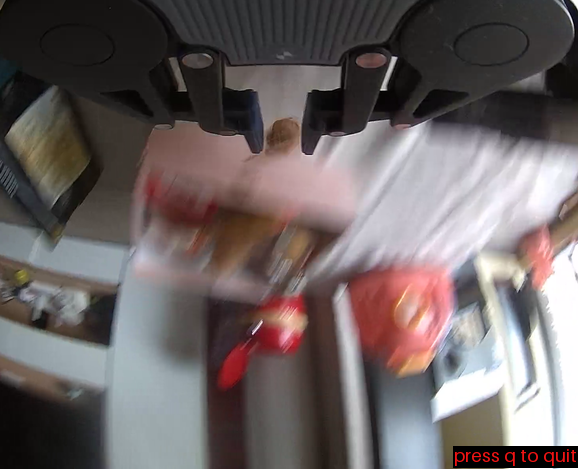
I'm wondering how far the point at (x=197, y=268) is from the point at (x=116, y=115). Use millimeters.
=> approximately 248mm
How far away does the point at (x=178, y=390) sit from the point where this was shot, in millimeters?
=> approximately 1151mm
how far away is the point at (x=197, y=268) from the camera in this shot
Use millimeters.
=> approximately 375mm
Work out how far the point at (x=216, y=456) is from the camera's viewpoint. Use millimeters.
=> approximately 1100mm
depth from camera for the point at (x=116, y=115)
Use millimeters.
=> approximately 344mm
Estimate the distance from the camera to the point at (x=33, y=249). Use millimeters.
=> approximately 1167mm
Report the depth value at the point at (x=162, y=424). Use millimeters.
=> approximately 1028mm
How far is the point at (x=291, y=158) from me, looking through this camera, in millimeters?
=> approximately 269mm
